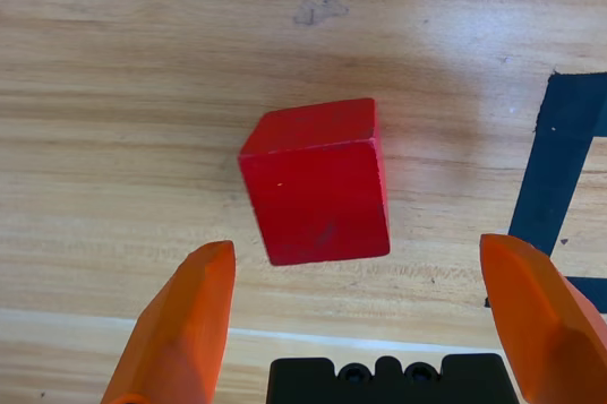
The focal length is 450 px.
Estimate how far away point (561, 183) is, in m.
0.166
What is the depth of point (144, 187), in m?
0.182
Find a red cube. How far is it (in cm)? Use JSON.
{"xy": [310, 158], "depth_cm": 12.5}
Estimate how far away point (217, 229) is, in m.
0.190
